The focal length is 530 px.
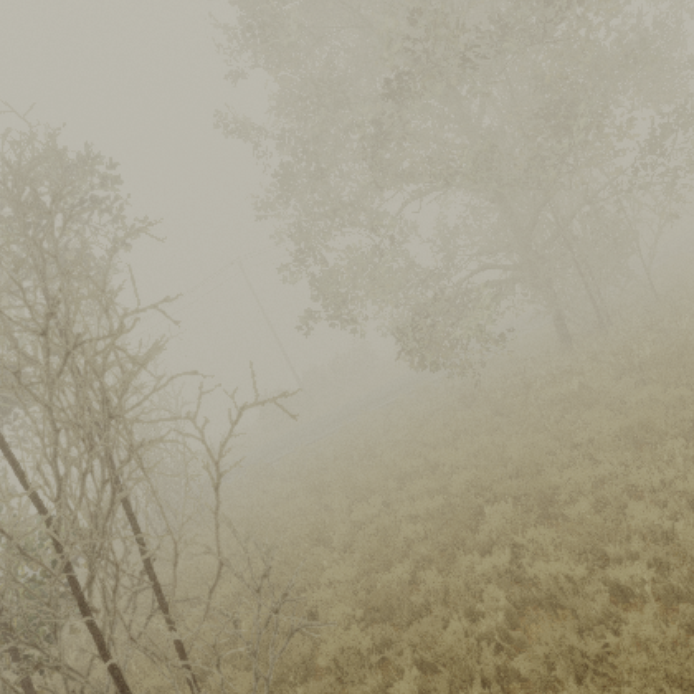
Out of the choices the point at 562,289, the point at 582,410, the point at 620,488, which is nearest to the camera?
the point at 620,488

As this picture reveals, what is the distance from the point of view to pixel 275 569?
9.94 meters

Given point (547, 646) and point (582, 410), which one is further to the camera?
point (582, 410)

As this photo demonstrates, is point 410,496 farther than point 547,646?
Yes

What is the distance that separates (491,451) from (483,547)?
3.29 m

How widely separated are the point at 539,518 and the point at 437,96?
383 inches

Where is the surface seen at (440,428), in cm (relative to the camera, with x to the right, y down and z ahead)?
(243, 221, 1387)

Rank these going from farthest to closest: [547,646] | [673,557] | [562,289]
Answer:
1. [562,289]
2. [673,557]
3. [547,646]

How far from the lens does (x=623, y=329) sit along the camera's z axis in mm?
14803

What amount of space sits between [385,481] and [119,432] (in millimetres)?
8729

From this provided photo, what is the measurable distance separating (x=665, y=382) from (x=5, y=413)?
13359mm

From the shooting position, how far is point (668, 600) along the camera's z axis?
5.22m

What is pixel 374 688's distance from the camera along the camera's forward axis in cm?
547

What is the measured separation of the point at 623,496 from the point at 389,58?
30.6ft

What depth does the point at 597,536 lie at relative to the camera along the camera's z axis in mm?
6168

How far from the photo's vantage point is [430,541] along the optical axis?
26.9ft

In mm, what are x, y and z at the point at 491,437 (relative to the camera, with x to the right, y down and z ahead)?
(3272, 2111, 12093)

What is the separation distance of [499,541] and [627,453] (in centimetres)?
245

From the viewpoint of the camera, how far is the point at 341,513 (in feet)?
37.0

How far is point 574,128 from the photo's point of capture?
12386 millimetres

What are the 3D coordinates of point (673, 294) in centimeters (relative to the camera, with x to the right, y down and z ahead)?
(983, -146, 1681)

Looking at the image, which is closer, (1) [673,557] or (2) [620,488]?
(1) [673,557]

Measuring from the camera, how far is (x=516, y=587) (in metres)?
6.20
